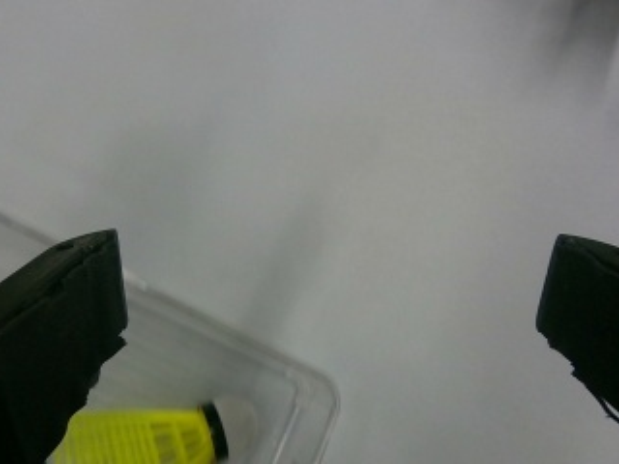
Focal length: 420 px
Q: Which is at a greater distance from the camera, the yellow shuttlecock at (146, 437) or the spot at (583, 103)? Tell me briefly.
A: The spot at (583, 103) is the more distant one.
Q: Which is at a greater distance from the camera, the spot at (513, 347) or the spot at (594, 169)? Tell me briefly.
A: The spot at (594, 169) is the more distant one.
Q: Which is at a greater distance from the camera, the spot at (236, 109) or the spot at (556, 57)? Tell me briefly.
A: The spot at (556, 57) is the more distant one.
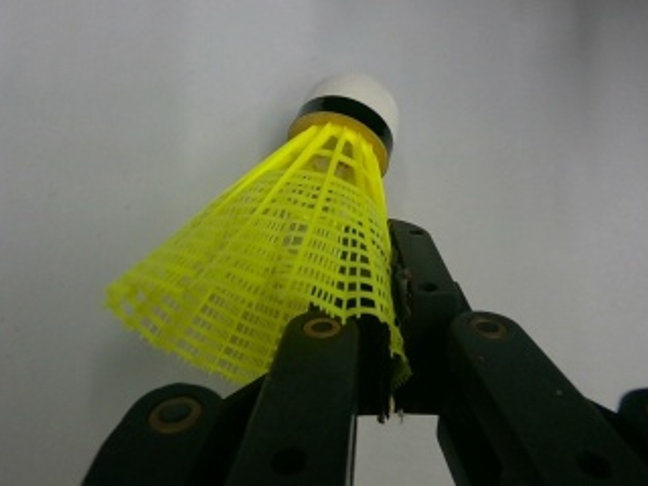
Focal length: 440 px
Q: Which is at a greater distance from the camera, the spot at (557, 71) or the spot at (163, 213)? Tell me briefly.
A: The spot at (557, 71) is the more distant one.
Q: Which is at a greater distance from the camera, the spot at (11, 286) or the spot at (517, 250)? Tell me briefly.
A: The spot at (517, 250) is the more distant one.
